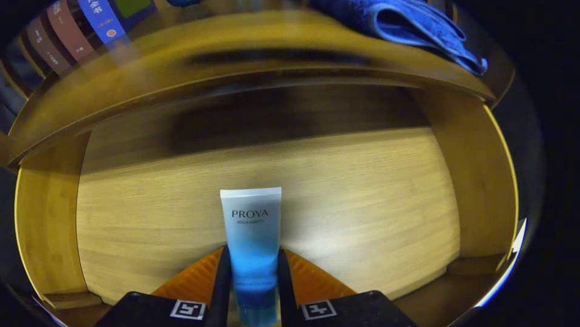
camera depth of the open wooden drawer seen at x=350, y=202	170 mm
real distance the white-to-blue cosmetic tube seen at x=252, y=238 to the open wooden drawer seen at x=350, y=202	95 mm
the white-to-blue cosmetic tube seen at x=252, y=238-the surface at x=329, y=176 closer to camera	the white-to-blue cosmetic tube seen at x=252, y=238
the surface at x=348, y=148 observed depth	190 mm
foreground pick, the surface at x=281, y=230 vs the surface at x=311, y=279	the surface at x=311, y=279
